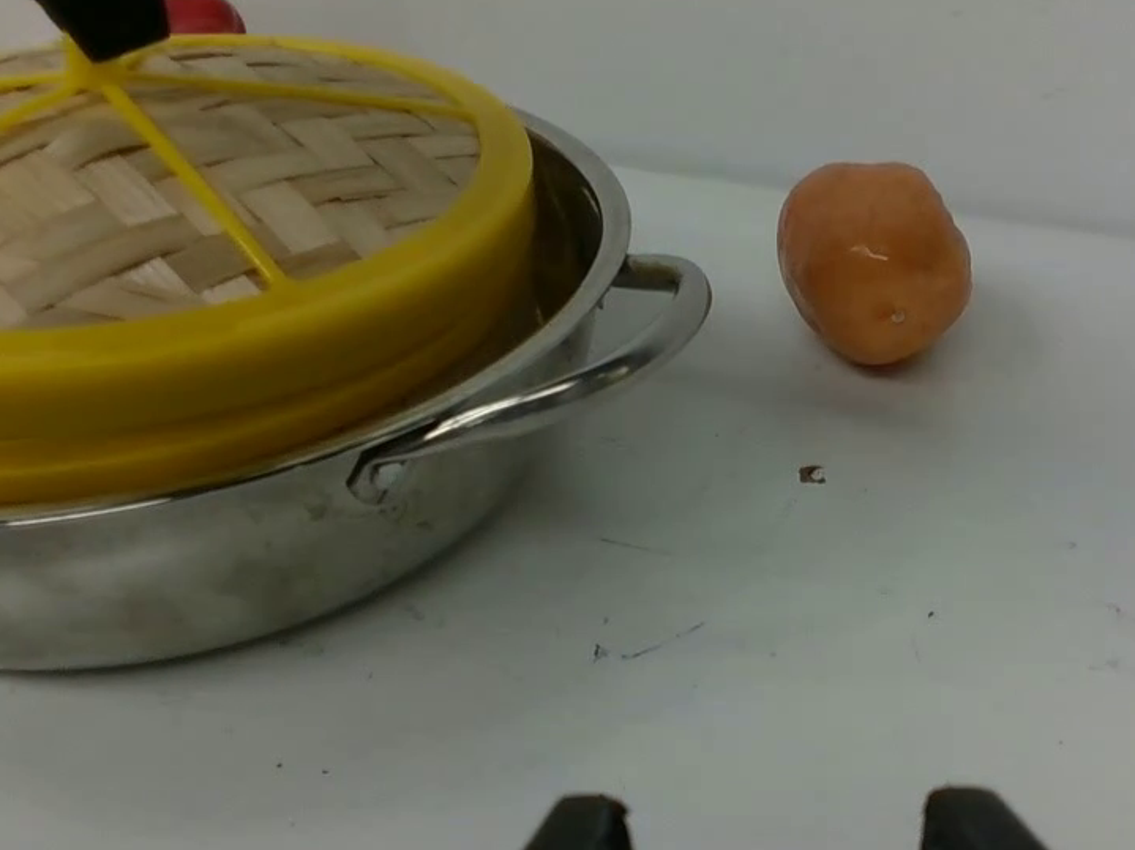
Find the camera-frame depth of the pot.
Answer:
30.1 cm
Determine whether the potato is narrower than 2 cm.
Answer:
no
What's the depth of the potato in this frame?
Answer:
41.1 cm
